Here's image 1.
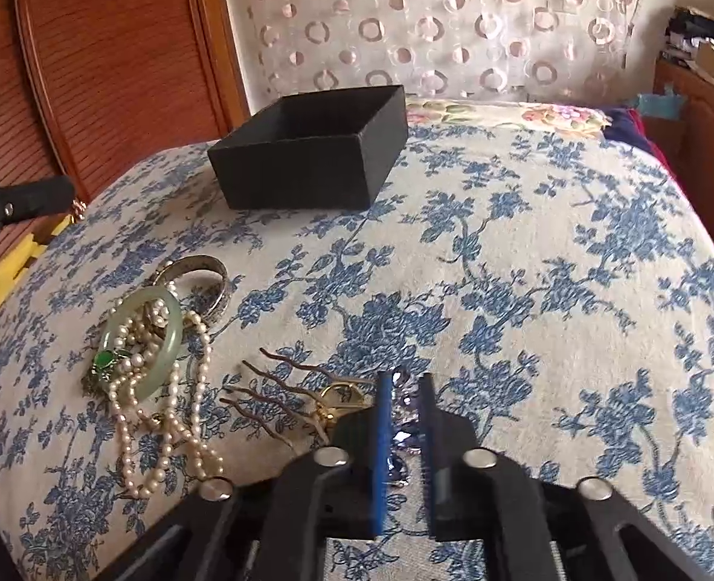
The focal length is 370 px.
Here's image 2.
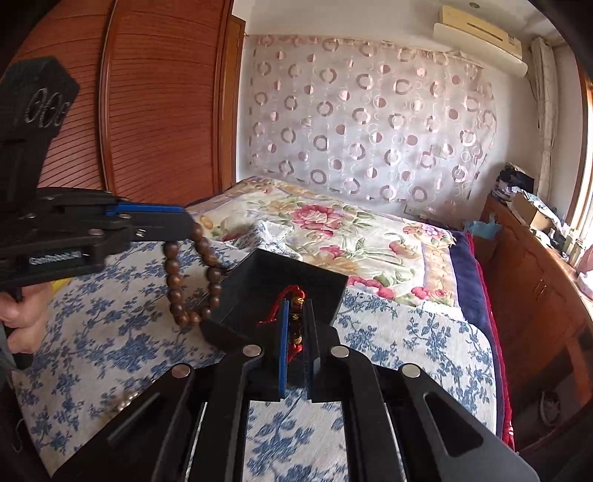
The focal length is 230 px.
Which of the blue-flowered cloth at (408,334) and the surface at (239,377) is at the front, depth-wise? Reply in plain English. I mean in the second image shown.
The surface at (239,377).
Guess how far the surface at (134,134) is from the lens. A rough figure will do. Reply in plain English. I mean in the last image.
Close to 69 cm.
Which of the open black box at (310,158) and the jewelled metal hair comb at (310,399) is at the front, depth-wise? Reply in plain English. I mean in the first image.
The jewelled metal hair comb is closer to the camera.
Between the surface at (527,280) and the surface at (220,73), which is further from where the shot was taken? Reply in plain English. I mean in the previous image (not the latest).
The surface at (220,73), it's more distant.
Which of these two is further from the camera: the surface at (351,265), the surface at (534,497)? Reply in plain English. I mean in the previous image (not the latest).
The surface at (351,265) is farther.
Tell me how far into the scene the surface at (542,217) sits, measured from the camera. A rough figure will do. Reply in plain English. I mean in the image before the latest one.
22 cm or so.
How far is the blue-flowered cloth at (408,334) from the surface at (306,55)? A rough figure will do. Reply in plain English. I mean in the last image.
219 cm
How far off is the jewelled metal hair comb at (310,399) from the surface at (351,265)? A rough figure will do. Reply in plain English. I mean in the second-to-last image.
That's roughly 9 cm.
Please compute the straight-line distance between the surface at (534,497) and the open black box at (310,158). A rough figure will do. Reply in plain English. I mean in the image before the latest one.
Around 23 cm.
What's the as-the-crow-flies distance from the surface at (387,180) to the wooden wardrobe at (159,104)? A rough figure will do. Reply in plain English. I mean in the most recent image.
About 178 cm.
